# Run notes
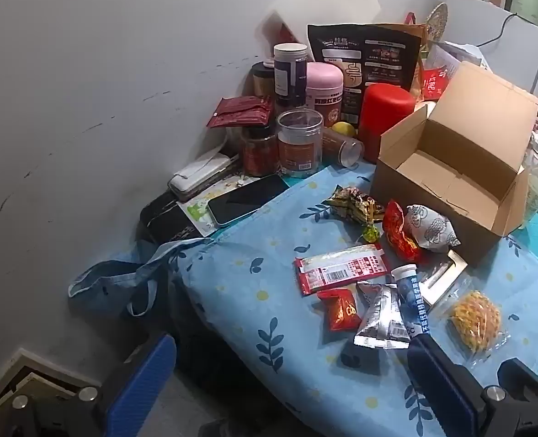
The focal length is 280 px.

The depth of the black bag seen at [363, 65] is fifty-four centimetres.
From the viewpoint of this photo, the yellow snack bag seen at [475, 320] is twenty-eight centimetres away.
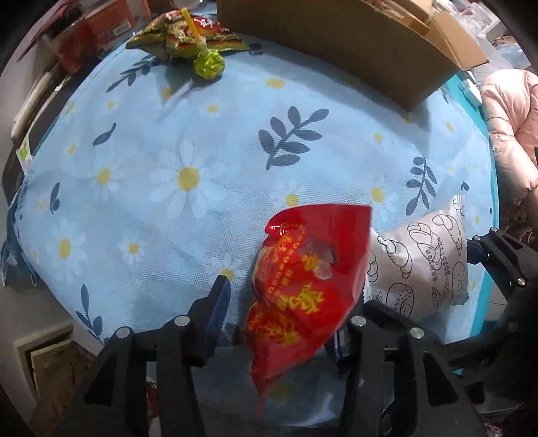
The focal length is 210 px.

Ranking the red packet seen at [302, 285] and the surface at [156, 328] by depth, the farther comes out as the surface at [156, 328].
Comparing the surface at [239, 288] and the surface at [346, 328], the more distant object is the surface at [239, 288].
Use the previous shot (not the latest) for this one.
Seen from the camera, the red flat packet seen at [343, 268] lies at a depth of thirty-eight centimetres.
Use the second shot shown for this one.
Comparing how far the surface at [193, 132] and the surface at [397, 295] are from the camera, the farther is the surface at [193, 132].
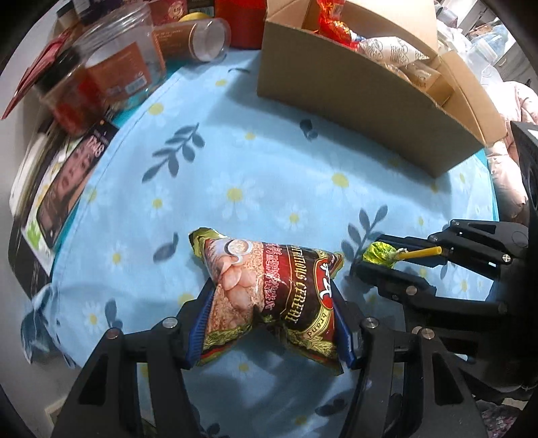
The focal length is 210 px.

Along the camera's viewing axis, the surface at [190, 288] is thirteen centimetres out.
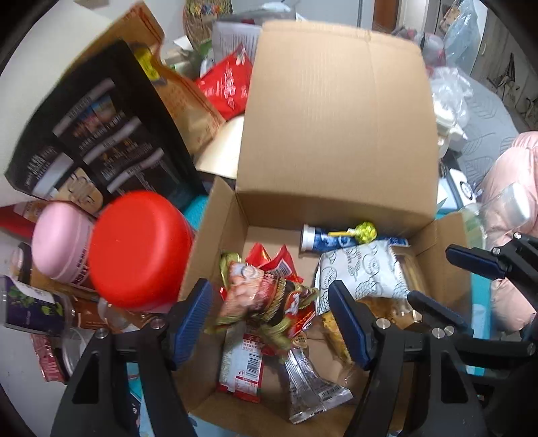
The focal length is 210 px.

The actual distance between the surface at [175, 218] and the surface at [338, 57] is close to twenty-five centimetres.
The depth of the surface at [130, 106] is thirteen centimetres.
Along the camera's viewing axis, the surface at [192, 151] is twenty-six centimetres out.
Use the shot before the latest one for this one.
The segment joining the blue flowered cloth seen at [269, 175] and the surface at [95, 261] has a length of sixteen centimetres.
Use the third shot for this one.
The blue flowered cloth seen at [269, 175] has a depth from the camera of sixteen centimetres.
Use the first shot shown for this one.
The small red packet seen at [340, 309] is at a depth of thirty-two centimetres.
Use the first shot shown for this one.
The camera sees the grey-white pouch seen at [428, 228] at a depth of thirty-six centimetres.
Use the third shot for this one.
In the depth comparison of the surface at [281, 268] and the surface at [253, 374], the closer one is the surface at [281, 268].
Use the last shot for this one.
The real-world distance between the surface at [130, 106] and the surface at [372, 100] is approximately twenty-five centimetres.
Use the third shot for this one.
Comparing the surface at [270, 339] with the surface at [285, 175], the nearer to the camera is the surface at [270, 339].
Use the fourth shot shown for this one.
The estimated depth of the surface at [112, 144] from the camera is fifteen centimetres.
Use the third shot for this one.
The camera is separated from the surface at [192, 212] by fifteen centimetres.
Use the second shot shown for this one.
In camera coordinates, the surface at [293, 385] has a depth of eleven centimetres.
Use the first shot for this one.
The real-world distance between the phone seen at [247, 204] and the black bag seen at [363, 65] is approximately forty-one centimetres.
